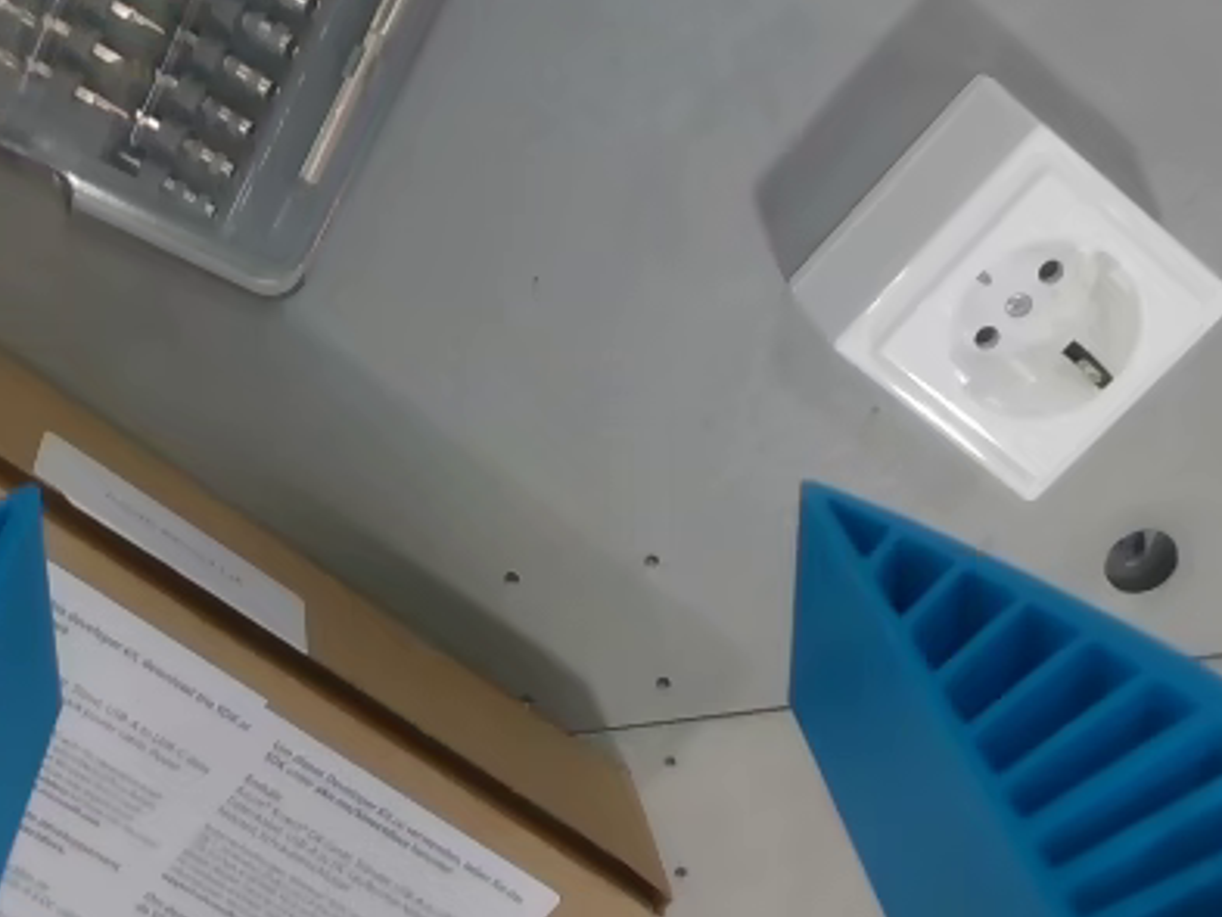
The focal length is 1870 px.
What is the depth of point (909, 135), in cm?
43.2
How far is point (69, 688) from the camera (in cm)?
42.3
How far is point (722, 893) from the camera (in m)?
0.524
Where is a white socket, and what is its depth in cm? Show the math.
Pixel: (996, 284)
Endpoints: (881, 181), (1129, 406)
Span in pixels = sqrt((1129 - 881)**2 + (406 - 181)**2) = 335 px
True span ~ 7.4 cm
Depth = focal length * true span / span in pixels = 1870 * 7.4 / 335 = 41.3 cm
